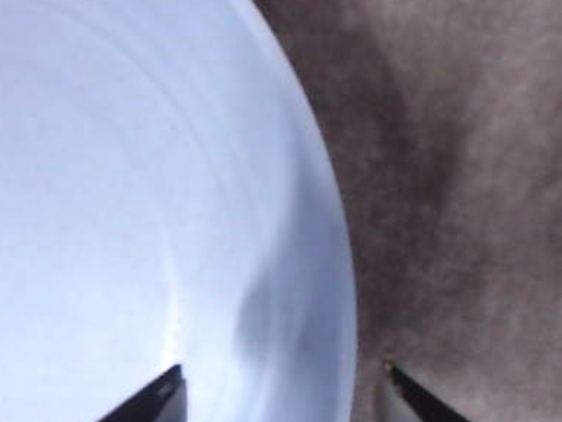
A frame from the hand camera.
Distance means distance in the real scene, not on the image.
> How far apart, point to point, are the point at x=12, y=170 and the point at x=92, y=333? Round it.
About 4 cm.
> How much distance lies between the point at x=169, y=316 and the point at x=472, y=227, point to point? Round it.
roughly 7 cm
> The point at x=472, y=227 — depth? Round it.
13 cm.
> If I'm looking through this camera, how far away is the point at x=303, y=66? Round it.
The depth is 14 cm.
